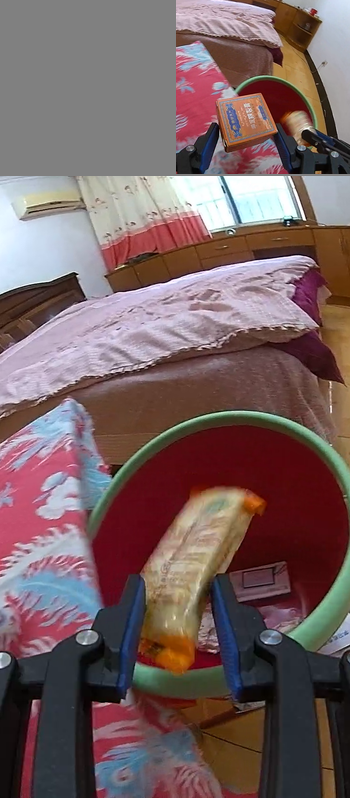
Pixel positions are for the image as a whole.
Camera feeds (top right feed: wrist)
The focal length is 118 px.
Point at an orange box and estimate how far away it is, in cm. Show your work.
Pixel: (245, 119)
Endpoints: (219, 127), (270, 113)
Apparent size = sqrt((270 - 219)^2 + (127 - 113)^2) = 53 px
Real size: about 5.0 cm
Depth = focal length * real size / apparent size = 118 * 5.0 / 53 = 11.1 cm
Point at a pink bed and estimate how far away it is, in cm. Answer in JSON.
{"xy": [195, 18], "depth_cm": 64.2}
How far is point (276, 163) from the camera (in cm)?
17.0
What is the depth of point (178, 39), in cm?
61.7
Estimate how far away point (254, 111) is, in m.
0.11
